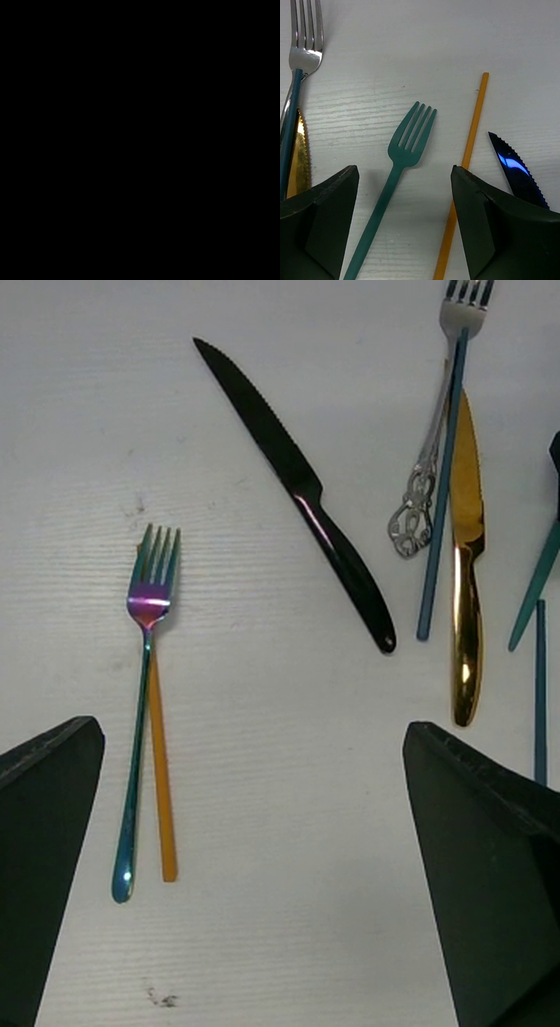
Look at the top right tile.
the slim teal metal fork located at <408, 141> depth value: 16.1 cm
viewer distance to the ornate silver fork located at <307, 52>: 17.1 cm
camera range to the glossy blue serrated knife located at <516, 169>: 16.4 cm
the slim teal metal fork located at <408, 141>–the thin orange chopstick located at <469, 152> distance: 4.4 cm
